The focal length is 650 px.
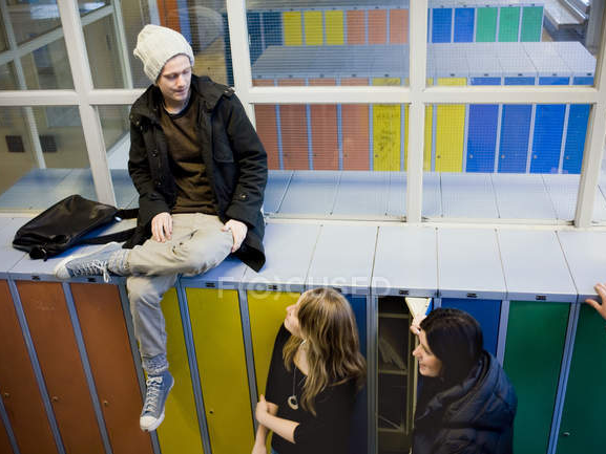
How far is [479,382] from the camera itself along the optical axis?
94.4 inches

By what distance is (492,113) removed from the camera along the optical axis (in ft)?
9.97

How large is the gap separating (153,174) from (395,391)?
1.55 m

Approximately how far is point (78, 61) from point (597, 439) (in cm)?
307

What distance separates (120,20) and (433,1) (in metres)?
1.49

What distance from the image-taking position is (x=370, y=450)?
132 inches

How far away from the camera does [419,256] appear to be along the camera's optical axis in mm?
3075

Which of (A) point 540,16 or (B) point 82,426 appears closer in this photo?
(A) point 540,16

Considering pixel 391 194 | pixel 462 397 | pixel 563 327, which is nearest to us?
pixel 462 397

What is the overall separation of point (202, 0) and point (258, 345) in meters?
1.65

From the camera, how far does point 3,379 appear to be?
11.6 feet

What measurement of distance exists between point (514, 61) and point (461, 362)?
54.6 inches

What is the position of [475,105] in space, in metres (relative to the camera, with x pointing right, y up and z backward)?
(0.80, 0.57, -3.04)

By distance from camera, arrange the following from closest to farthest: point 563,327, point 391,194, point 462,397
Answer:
point 462,397
point 563,327
point 391,194

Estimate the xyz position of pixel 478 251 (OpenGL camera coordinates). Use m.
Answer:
(0.83, -0.11, -3.09)

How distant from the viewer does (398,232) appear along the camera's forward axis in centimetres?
328

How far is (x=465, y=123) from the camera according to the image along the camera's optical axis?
3082mm

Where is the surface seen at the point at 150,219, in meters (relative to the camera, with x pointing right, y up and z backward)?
(-0.72, 0.03, -3.07)

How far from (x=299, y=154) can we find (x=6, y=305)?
1665 mm

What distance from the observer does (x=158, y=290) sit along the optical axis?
2.91 meters

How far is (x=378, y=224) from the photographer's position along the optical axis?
132 inches

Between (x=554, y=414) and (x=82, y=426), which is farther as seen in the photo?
(x=82, y=426)
